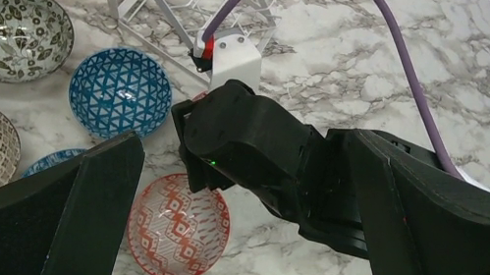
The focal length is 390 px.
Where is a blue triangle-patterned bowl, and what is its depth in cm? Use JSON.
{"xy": [119, 90], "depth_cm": 49.1}
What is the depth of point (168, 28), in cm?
56.7
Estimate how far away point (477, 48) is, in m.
0.857
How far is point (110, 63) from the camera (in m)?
0.479
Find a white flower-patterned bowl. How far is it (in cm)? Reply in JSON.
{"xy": [12, 31], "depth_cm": 46.8}
